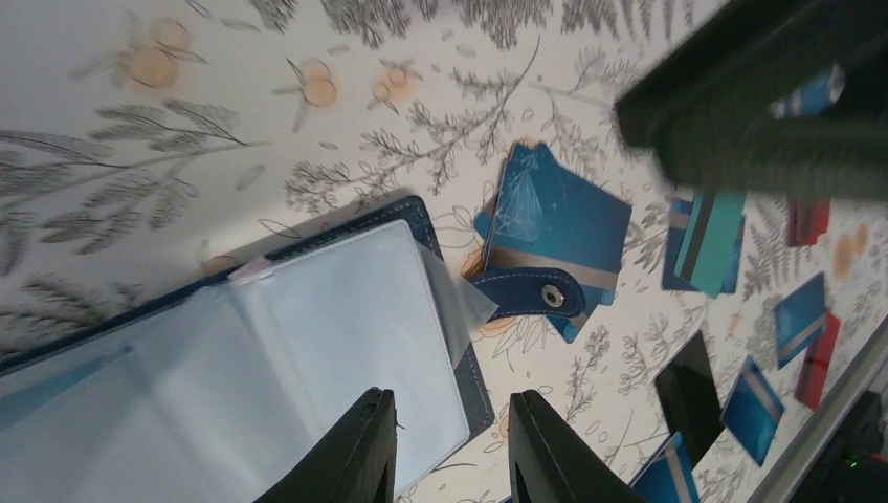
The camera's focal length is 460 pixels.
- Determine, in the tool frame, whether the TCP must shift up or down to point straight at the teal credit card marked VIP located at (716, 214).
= down
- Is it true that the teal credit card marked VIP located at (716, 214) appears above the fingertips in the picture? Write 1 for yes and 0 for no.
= 1
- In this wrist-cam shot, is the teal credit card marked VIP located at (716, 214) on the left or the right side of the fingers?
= right
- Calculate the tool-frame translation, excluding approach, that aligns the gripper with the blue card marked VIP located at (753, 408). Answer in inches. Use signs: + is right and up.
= +8.8, -6.9
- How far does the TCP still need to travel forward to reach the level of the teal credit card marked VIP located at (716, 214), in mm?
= 196
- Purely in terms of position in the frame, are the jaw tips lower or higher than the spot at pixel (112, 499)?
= higher
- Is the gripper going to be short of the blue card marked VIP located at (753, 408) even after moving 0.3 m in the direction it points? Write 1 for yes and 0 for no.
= 0
